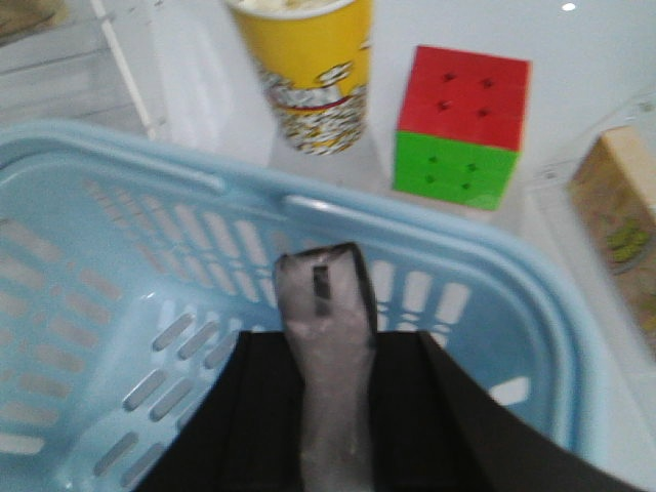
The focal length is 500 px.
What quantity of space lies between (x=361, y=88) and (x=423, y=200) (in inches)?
4.29

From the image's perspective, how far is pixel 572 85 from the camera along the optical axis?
48.3cm

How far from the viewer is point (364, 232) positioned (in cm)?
23.7

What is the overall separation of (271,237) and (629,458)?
29.2 cm

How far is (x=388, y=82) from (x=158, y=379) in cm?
34.1

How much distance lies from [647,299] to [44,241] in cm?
39.8

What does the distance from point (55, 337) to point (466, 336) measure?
260 mm

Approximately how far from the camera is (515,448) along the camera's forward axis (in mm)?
74

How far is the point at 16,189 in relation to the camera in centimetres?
27.5

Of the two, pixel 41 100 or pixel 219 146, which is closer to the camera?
pixel 219 146

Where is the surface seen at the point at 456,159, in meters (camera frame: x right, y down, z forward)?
(0.099, -0.056, 0.378)

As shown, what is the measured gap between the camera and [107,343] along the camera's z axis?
38.4 centimetres

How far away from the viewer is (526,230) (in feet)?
1.388

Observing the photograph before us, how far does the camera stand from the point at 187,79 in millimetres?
517

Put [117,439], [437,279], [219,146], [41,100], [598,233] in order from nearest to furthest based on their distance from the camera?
[437,279] < [117,439] < [598,233] < [219,146] < [41,100]

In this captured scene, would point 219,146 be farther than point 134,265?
Yes

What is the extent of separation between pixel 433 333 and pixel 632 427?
17.4cm

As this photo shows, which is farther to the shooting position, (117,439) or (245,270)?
(117,439)

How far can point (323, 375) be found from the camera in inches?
3.84

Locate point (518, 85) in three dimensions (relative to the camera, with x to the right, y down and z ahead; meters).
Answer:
(0.143, -0.110, 0.376)

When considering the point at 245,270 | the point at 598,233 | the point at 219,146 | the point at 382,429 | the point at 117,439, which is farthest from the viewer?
the point at 219,146

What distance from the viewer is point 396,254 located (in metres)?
0.241

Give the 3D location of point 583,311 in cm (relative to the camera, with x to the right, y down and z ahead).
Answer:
(10.5, 3.1, 20.6)
